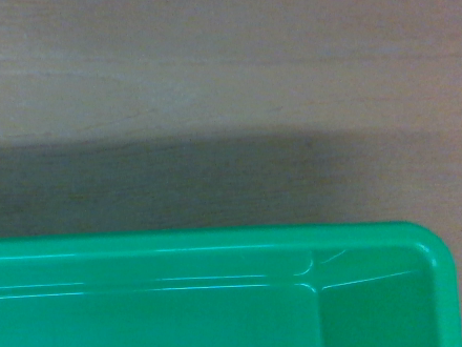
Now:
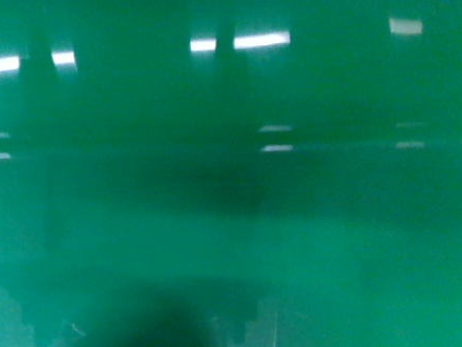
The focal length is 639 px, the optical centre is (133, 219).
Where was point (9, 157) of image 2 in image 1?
[81, 295]
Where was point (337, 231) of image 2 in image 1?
[240, 328]
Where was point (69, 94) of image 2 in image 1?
[110, 264]
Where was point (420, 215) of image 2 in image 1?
[279, 318]
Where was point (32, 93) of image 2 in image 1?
[92, 264]
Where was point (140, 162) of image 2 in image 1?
[144, 296]
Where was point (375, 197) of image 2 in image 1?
[257, 310]
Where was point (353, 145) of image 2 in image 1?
[245, 286]
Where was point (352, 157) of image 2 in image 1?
[245, 291]
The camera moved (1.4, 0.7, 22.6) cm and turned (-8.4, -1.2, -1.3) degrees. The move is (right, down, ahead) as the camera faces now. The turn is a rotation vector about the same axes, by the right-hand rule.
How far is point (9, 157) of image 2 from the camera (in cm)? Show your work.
In image 1: (81, 295)
Lens distortion: small
With the camera's turn undone = (81, 295) rotated by (8.4, 1.2, 1.3) degrees = (94, 200)
Shift in x = 94 − 9 = 85 px
Pixels from centre = 94 − 133 = -39 px
Depth = (focal length × move right − pixels from centre × move ahead) / shift = (639 × 1.4 − (-39) × 22.6) / 85 = (894.6 − (-881.4)) / 85 = 1776 / 85 = 20.9 cm
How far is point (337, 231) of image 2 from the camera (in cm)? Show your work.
In image 1: (240, 328)
Lens distortion: small
With the camera's turn undone = (240, 328) rotated by (8.4, 1.2, 1.3) degrees = (251, 236)
Shift in x = 251 − 337 = -86 px
Pixels from centre = 251 − 133 = 118 px
Depth = (focal length × move right − pixels from centre × move ahead) / shift = (639 × 1.4 − 118 × 22.6) / (-86) = (894.6 − 2666.8) / (-86) = -1772.2 / (-86) = 20.6 cm
